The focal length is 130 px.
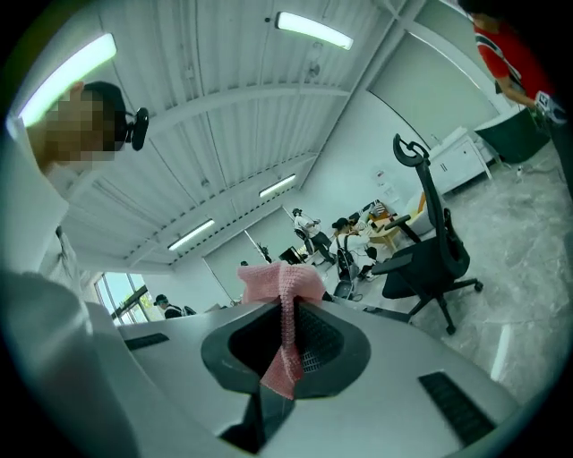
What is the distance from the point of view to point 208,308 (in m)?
3.42

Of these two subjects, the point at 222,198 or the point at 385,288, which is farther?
the point at 222,198

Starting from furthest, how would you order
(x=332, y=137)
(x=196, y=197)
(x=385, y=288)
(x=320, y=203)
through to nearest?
(x=320, y=203)
(x=332, y=137)
(x=196, y=197)
(x=385, y=288)

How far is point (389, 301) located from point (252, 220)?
167.99 inches

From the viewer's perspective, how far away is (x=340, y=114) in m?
2.52

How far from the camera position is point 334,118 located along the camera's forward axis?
2.52m

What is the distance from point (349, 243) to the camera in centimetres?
169.8

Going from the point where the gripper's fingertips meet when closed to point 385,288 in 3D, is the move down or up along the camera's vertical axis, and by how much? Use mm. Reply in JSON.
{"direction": "down", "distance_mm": 366}

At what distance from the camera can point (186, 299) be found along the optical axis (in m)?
3.30

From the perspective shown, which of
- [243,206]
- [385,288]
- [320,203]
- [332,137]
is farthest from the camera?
[320,203]

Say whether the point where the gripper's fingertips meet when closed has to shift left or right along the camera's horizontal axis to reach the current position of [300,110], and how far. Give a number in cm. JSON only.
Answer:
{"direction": "right", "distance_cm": 20.6}

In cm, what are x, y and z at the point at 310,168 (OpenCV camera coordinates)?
(67.9, -199.0, 418.9)

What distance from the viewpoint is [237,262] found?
4124 millimetres

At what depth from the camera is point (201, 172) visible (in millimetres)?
1868

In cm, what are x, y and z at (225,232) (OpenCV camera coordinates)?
(-212.8, 9.8, 422.6)

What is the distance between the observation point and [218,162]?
1.94m

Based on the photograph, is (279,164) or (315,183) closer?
(279,164)

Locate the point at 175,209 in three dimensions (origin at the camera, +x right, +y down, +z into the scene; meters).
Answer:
(-2.126, -0.362, 2.062)

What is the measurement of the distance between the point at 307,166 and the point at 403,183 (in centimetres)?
283.1

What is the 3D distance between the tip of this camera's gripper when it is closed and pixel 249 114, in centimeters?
229.9

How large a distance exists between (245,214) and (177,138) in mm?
3436

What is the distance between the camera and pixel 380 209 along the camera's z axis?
2.85 m

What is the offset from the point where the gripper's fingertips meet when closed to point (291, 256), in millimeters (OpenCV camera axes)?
(68, 799, 4078)

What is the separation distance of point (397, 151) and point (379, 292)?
1.51 metres

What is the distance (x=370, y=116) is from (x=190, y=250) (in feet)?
19.65

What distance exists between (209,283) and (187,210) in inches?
97.39
